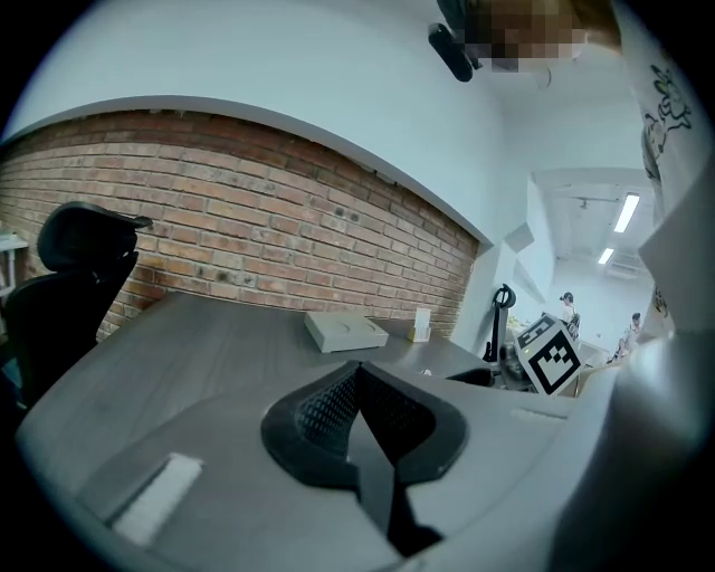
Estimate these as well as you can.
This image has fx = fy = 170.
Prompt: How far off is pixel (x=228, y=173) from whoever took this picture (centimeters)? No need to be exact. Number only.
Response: 45

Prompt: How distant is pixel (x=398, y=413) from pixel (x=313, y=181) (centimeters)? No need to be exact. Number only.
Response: 72

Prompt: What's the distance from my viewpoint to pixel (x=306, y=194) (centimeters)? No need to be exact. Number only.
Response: 59

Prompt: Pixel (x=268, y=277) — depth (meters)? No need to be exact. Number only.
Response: 0.60

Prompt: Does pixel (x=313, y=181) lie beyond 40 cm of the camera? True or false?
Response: True.

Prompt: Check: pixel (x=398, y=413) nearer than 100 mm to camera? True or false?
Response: True.

